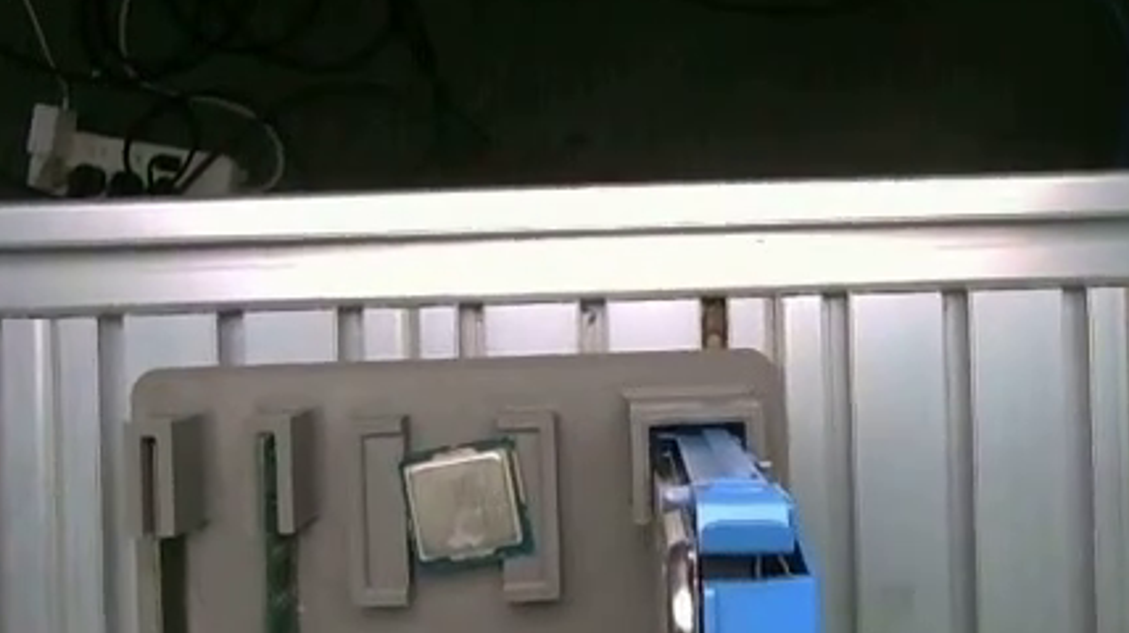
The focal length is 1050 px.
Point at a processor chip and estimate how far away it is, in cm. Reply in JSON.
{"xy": [462, 489], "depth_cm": 32.0}
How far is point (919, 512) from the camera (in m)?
0.341
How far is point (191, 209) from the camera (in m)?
0.339
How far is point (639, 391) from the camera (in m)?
0.331
